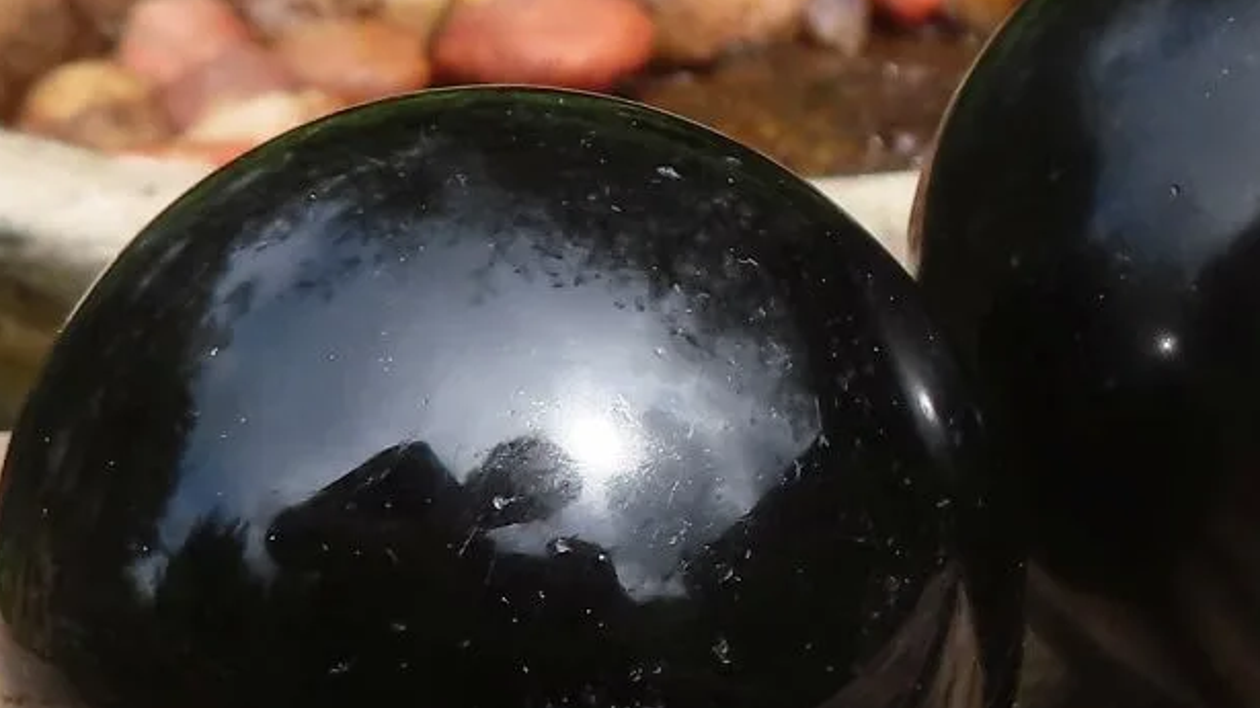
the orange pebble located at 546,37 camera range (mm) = 736
